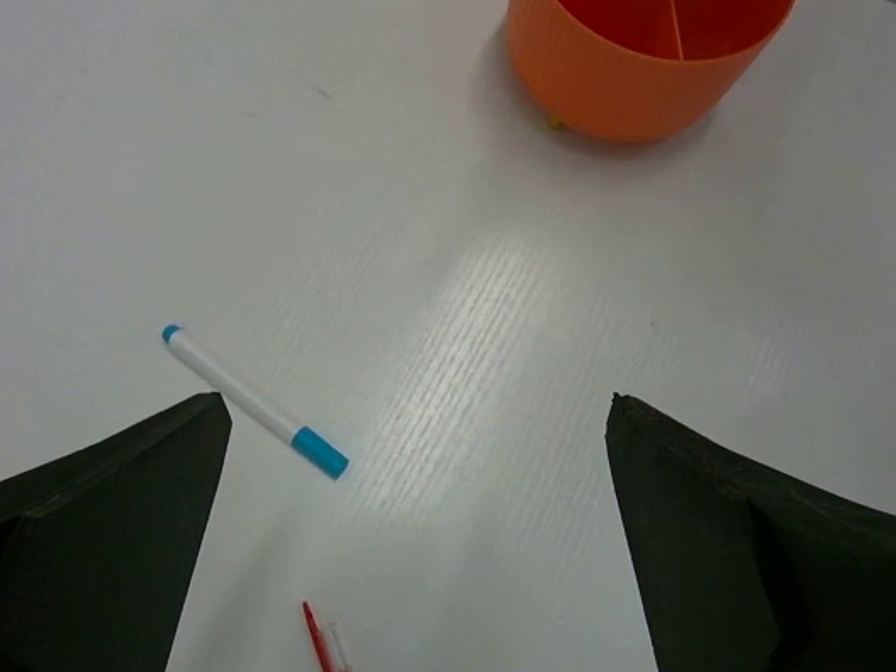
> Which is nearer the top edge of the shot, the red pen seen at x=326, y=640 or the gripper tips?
the gripper tips
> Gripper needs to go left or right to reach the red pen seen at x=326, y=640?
left
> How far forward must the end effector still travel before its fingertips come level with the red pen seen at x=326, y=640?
around 11 millimeters
